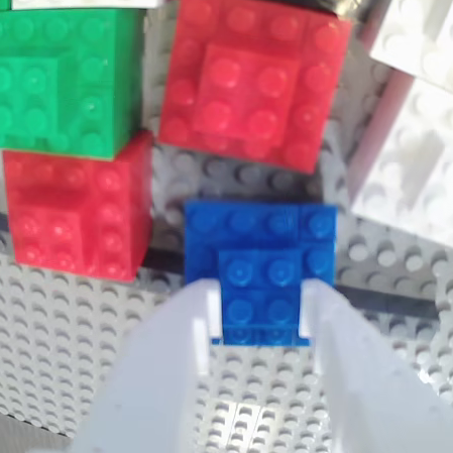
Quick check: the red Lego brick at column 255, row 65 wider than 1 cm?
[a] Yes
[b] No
a
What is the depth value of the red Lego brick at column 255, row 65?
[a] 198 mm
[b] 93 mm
b
